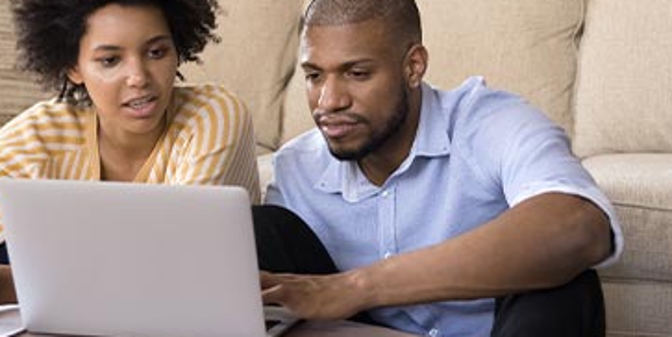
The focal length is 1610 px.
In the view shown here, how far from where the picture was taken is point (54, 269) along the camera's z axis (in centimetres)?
166

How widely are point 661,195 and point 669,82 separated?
0.61m

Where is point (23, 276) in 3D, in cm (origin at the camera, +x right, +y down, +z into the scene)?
(-33, 11, 168)

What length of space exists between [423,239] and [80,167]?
48cm

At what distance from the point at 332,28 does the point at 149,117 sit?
0.28 metres

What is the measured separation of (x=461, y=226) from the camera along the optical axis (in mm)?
2177

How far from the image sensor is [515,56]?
3240 millimetres

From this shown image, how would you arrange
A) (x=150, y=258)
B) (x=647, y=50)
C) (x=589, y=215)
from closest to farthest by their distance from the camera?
(x=150, y=258) → (x=589, y=215) → (x=647, y=50)

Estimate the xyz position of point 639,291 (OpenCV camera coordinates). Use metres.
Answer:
(0.49, 0.20, 2.57)

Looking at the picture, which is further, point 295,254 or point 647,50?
point 647,50

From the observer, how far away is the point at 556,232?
189 cm

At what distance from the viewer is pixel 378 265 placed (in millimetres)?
1851

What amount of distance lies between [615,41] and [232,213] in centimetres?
181

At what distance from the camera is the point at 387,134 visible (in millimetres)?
2123

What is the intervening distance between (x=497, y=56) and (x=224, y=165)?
1.20 m

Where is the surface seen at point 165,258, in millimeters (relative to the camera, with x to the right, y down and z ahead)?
(-171, 90, 1611)

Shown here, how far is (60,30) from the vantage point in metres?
2.22

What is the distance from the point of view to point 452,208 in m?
2.16

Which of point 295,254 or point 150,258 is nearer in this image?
point 150,258

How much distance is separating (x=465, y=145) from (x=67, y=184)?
0.70 m

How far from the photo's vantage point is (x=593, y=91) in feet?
10.6

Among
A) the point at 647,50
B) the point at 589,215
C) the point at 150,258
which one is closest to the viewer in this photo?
the point at 150,258

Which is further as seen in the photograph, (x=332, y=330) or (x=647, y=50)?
(x=647, y=50)
